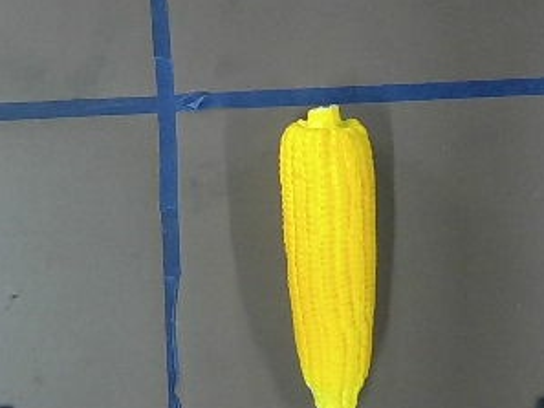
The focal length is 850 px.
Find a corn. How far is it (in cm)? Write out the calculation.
Position in the image: (326, 163)
Edges: (288, 271), (374, 271)
Span in the image = 374 - 288 = 86 px
True span ≈ 4.7 cm
Distance from the camera = focal length · true span / span in the image = 850 · 4.7 / 86 = 46.5 cm
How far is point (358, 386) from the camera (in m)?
0.478
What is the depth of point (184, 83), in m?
0.483
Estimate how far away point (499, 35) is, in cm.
48.4
